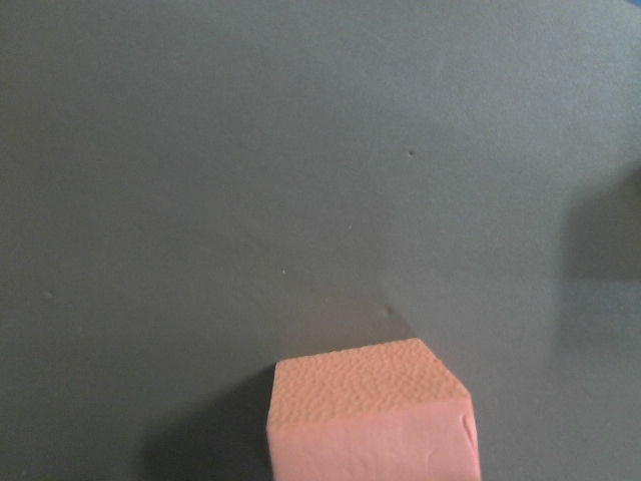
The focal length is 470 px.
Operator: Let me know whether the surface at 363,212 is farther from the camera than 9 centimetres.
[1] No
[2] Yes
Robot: [2] Yes
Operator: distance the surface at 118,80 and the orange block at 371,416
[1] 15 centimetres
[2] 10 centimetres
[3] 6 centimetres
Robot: [1] 15 centimetres
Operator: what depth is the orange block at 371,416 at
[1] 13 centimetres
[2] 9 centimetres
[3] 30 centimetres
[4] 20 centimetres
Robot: [1] 13 centimetres
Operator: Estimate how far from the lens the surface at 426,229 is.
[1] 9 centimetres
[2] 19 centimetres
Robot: [2] 19 centimetres
